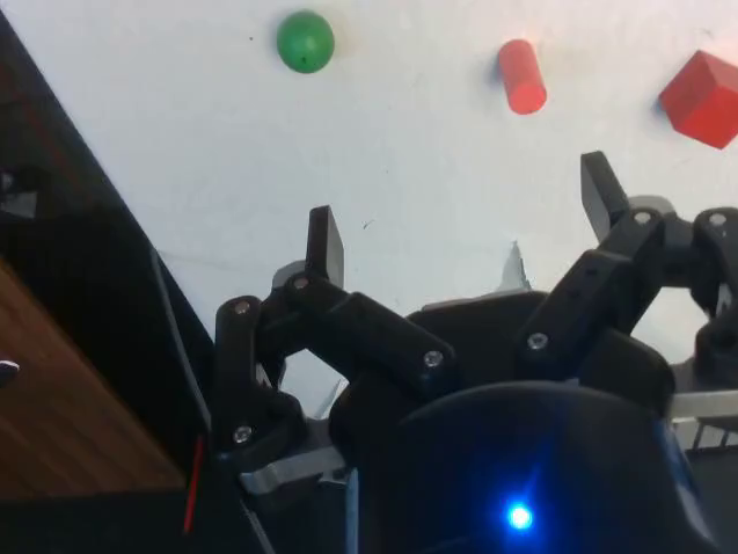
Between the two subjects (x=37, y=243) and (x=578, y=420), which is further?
(x=37, y=243)

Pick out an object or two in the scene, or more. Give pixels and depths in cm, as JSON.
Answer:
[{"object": "cylinder", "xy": [521, 77], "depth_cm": 52.8}, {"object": "ball", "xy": [304, 41], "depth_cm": 52.4}, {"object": "cube", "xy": [702, 96], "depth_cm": 54.8}]

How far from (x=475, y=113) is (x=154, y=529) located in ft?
2.899

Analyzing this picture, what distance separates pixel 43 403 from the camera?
3.217 ft

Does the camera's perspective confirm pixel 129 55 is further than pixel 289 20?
Yes

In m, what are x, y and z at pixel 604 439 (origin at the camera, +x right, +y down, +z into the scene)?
(0.037, 0.026, 0.111)

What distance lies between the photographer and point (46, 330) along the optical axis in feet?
2.822

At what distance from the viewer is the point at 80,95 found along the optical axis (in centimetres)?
60.6

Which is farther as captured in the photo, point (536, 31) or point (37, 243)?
point (37, 243)

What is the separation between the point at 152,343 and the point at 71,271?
0.874ft

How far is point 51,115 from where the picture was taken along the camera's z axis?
57.43 inches

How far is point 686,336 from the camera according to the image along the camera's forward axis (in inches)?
33.49

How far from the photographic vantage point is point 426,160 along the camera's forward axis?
65.4 centimetres

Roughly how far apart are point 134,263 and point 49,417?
0.762 m

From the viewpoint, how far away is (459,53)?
0.573 metres

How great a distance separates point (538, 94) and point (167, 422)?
1123 mm

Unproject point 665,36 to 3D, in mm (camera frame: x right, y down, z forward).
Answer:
(234, -189, 563)

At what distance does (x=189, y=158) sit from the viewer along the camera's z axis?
653 millimetres
